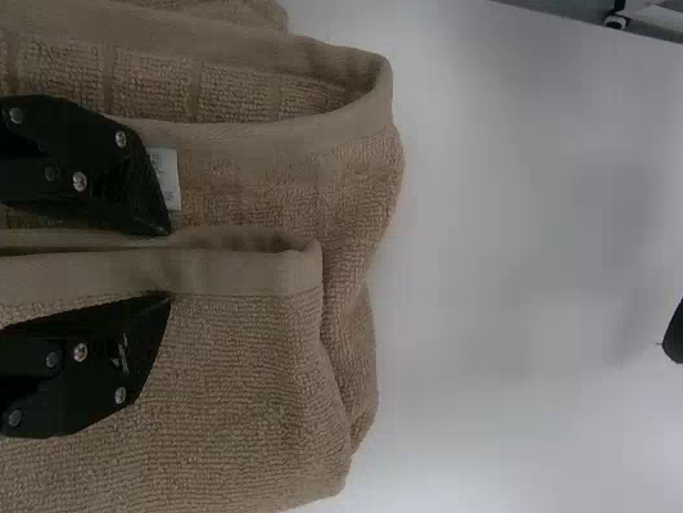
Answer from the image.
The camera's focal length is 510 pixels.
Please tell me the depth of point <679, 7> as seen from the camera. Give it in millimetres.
Close to 1320 mm.
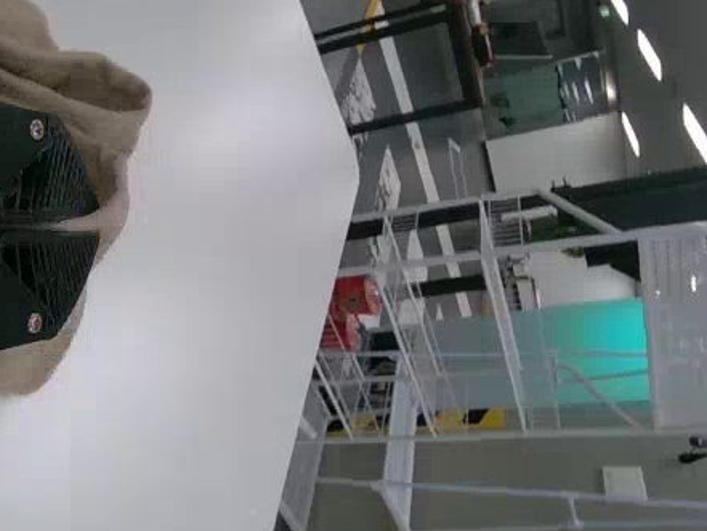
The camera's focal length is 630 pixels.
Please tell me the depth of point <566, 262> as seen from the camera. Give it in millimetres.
Close to 9434 mm.
